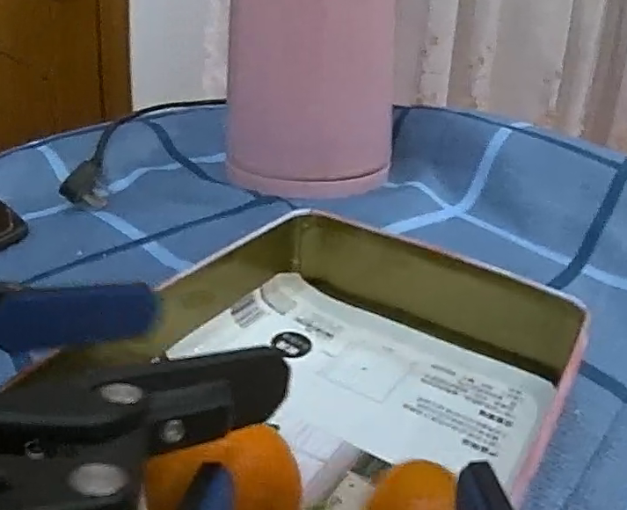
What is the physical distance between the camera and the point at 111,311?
0.152 metres

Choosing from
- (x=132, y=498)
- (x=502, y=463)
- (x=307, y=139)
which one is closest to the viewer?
(x=132, y=498)

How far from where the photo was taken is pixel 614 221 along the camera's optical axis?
0.342 metres

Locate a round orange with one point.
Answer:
(233, 495)

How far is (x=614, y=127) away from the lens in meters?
1.217

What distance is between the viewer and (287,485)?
0.450ft

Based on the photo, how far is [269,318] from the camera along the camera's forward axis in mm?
257

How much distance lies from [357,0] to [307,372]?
0.858 ft

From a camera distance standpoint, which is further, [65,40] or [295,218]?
[65,40]

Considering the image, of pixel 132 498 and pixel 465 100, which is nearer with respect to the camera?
pixel 132 498

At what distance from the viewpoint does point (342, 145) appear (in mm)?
393

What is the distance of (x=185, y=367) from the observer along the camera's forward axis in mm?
105

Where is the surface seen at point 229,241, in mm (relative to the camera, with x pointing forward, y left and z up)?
(334, 52, 9)

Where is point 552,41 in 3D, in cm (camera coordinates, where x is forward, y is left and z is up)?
(108.5, -53.3, 51.0)

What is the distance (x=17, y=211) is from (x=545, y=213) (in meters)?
0.395

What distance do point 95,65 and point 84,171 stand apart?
0.734 m

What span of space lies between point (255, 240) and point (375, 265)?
0.060 metres

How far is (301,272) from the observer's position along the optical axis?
0.932 ft

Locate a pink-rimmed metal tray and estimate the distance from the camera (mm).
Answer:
(446, 275), 238 mm
